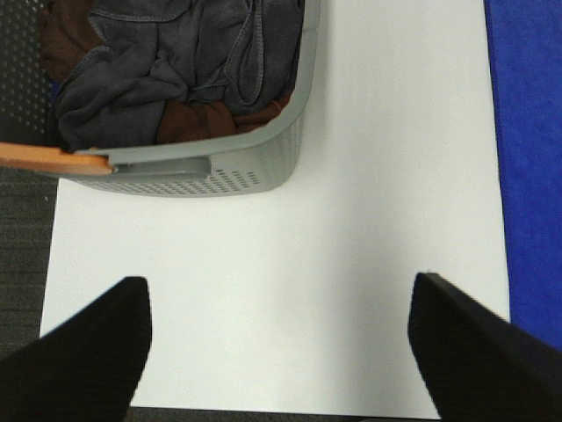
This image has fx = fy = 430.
Check whether the blue towel located at (530, 157) sits less than 70 centimeters away from the jaw tips.
[1] Yes
[2] No
1
In the direction the gripper is pointing, how far off is the grey perforated basket located at (254, 163)?
[1] 11.9 centimeters
[2] 18.1 centimeters
2
In this wrist-cam shot, is the grey perforated basket located at (254, 163) on the left or the right side of the fingers?
[1] left
[2] right
1
